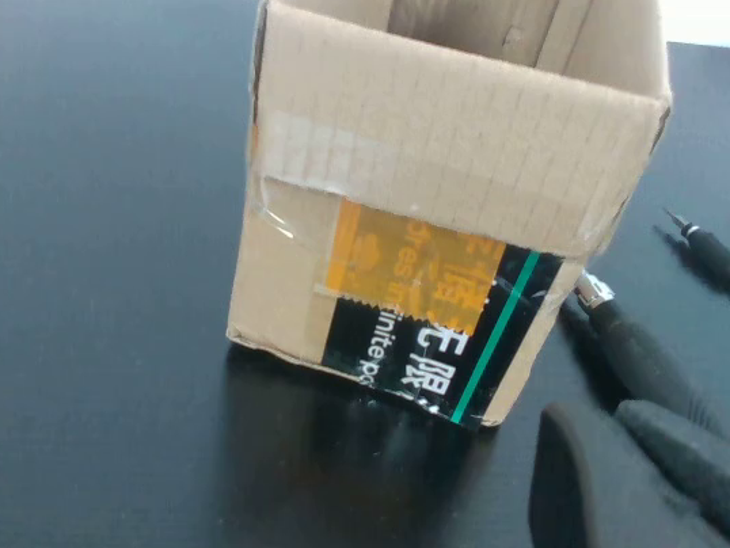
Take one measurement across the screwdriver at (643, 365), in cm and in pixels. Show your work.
Actual span ≈ 1.8 cm
Endpoints: (623, 384), (661, 349)
Span in pixels = √((661 − 623)² + (384 − 349)²) = 52 px
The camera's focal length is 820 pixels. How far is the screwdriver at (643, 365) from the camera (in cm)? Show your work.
Distance from the camera = focal length × actual span / span in pixels = 820 × 1.8 / 52 = 28.4 cm
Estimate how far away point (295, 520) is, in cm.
25.1
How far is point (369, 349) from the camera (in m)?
0.28
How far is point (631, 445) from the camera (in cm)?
9.7
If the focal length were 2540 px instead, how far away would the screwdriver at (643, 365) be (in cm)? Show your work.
Distance from the camera = focal length × actual span / span in pixels = 2540 × 1.8 / 52 = 87.9 cm
